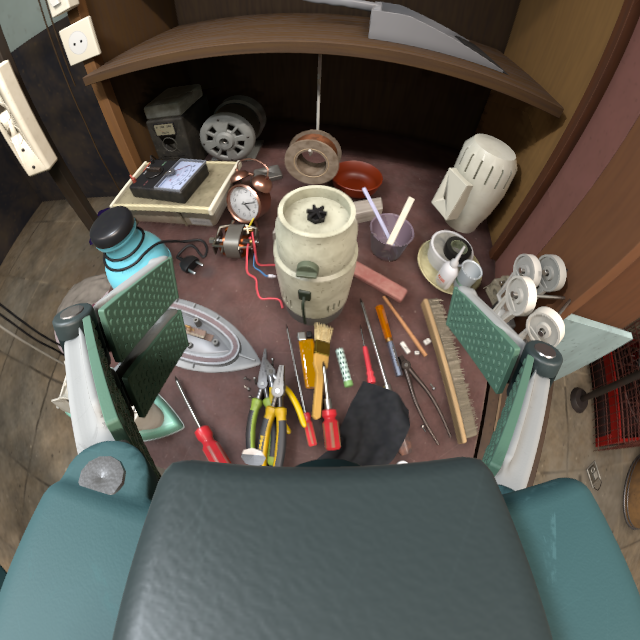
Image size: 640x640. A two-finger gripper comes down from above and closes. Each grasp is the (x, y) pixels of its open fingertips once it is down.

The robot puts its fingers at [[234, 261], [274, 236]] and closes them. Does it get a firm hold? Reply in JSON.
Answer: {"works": false, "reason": "slips"}

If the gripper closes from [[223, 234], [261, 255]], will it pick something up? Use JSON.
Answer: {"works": true}

